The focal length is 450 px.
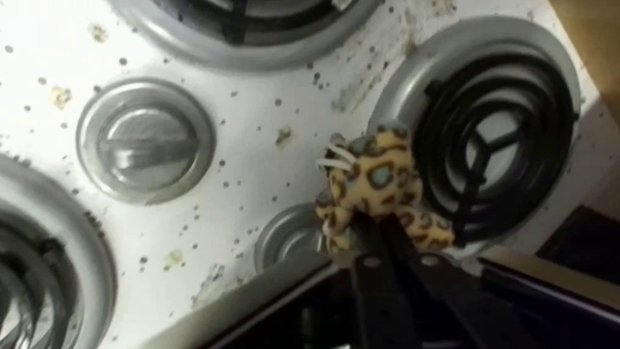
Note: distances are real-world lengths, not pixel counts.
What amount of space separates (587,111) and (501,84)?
86mm

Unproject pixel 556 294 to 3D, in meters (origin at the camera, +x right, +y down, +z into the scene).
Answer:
(0.061, 0.030, 0.112)

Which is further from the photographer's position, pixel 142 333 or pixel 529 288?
pixel 142 333

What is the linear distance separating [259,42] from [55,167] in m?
0.10

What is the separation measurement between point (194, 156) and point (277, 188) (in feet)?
0.14

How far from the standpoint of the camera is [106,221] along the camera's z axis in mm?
192

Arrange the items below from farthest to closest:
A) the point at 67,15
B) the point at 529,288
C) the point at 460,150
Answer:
the point at 460,150, the point at 67,15, the point at 529,288

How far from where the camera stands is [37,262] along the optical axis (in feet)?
0.57

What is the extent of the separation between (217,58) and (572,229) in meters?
0.25

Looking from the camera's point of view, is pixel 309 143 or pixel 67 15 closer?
pixel 67 15

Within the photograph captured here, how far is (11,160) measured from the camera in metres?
0.17

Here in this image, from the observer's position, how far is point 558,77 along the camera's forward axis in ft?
0.76

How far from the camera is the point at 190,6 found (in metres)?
0.17

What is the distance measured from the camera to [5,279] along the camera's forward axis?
0.561ft

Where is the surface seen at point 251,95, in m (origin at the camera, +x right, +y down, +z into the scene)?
(-0.025, -0.034, 0.195)

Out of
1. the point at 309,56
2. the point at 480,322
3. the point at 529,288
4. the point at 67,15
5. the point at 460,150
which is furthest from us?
the point at 460,150

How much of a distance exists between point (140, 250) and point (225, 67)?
3.54 inches

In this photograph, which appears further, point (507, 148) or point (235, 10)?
point (507, 148)

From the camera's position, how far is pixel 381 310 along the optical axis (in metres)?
0.10

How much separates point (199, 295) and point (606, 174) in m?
0.27

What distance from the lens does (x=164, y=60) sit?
18.0 cm

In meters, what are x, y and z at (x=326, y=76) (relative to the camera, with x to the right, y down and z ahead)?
(0.007, -0.044, 0.203)

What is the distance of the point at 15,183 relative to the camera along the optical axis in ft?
0.55
